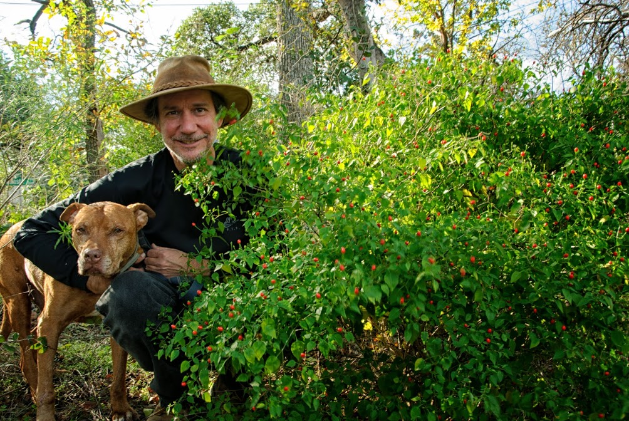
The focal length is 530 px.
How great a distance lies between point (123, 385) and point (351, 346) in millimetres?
1431

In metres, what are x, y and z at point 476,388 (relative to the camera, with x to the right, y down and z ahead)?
(0.68, 0.75, 2.23)

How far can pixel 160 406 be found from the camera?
2.98 meters

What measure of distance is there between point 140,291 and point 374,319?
1213mm

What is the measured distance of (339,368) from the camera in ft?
8.18

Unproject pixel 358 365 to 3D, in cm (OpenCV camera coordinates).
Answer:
(22, 78, 267)

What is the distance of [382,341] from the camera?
9.35ft

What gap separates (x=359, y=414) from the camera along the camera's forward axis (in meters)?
2.64

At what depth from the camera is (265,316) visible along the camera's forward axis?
205 centimetres

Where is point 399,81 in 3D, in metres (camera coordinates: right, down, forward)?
(0.43, -0.66, 2.71)

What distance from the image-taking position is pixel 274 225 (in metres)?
2.66

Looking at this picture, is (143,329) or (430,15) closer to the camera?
(143,329)

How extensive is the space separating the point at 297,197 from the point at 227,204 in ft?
2.97

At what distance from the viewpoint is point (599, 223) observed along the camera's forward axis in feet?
7.20

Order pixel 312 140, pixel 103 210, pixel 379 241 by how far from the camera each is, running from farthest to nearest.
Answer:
1. pixel 103 210
2. pixel 312 140
3. pixel 379 241

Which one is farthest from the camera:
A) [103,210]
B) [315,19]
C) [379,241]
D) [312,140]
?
[315,19]

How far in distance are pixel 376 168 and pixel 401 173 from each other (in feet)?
0.47

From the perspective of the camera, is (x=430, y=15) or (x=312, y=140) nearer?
(x=312, y=140)

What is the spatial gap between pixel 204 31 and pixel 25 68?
15.5 m

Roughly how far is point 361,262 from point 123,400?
6.90 feet

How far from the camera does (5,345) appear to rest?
313 centimetres

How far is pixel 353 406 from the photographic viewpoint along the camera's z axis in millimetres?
2416

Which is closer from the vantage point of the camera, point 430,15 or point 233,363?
point 233,363
